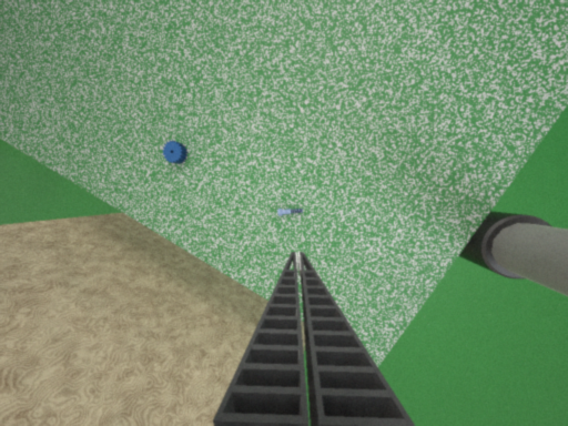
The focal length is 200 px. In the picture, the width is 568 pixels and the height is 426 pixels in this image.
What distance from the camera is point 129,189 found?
39.3 centimetres

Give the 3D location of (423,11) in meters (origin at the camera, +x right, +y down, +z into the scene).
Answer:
(0.195, -0.281, 0.282)

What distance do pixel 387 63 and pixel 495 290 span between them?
4.475ft

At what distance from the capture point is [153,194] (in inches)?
15.15

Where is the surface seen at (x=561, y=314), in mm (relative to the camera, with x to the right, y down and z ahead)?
(1394, 509, 1011)

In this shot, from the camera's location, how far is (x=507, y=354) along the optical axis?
1.072 metres

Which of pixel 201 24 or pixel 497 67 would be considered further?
pixel 201 24

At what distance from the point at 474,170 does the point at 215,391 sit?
2.346ft

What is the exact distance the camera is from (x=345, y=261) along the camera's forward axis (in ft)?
1.098

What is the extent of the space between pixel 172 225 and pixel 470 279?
1.419m

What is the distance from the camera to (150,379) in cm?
46.8

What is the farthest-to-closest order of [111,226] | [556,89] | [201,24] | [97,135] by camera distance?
[111,226] → [97,135] → [201,24] → [556,89]

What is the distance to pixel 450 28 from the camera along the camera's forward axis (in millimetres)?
278

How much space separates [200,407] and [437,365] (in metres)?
1.324

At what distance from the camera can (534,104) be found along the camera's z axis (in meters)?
0.271

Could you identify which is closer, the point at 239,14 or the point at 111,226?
the point at 239,14

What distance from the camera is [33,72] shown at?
404 millimetres
